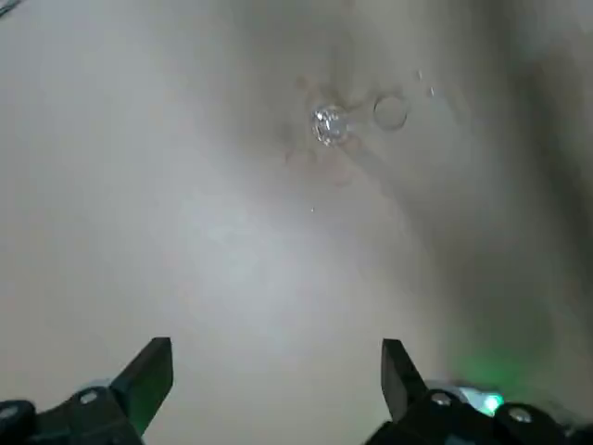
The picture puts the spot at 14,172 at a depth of 492 millimetres.
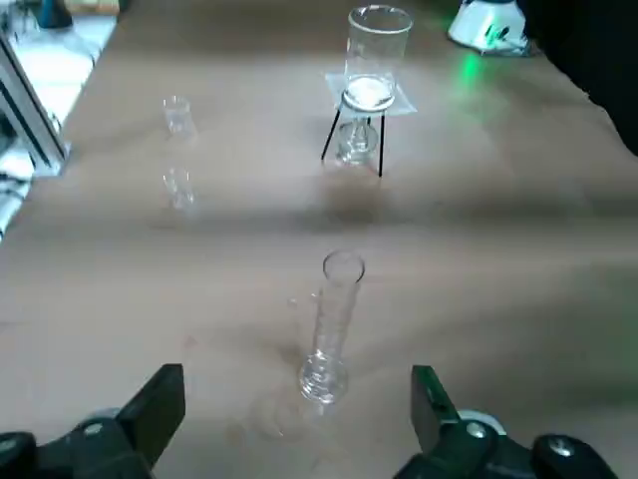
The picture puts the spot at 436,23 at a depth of 1174 millimetres.
